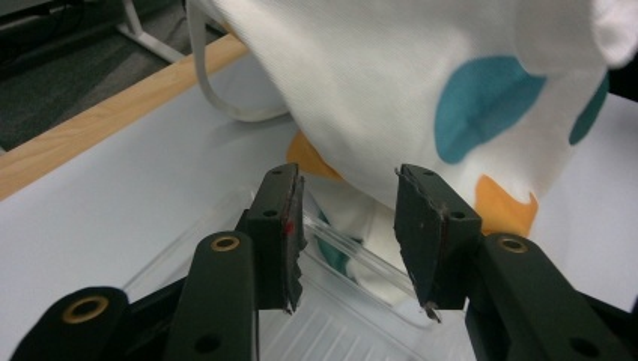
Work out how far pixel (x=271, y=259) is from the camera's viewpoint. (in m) 0.078 meters
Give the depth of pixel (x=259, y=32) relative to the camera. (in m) 0.133 meters
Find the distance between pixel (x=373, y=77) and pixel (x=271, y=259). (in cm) 10.0 centimeters
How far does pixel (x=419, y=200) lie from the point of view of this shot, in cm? 8.8 centimeters
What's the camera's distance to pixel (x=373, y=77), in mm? 145 millimeters
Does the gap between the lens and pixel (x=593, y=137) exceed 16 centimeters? yep
